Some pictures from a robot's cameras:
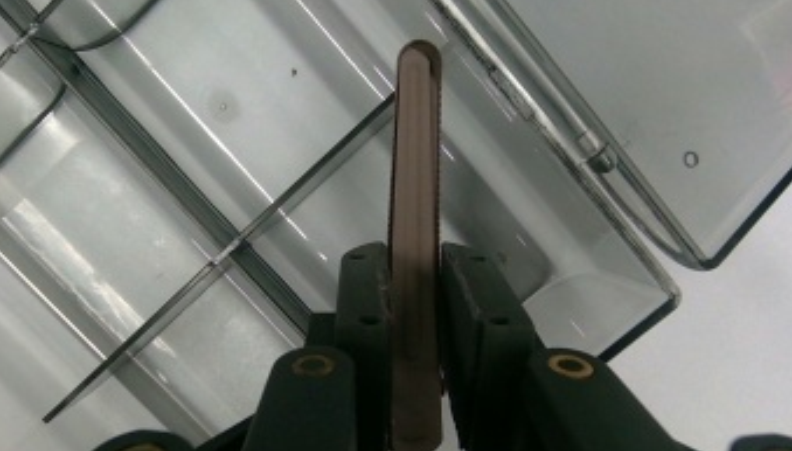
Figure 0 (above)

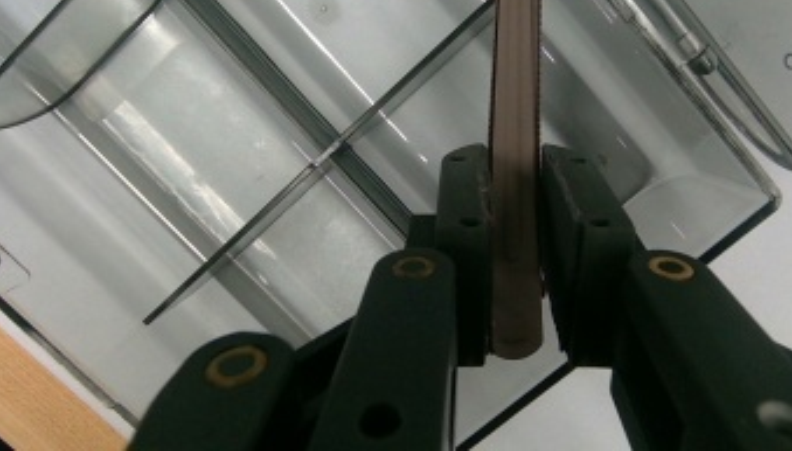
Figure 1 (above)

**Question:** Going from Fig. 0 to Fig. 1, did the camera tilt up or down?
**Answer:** Down

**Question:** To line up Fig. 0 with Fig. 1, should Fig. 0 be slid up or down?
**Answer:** Up

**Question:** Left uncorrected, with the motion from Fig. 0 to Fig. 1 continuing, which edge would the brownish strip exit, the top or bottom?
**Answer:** Top

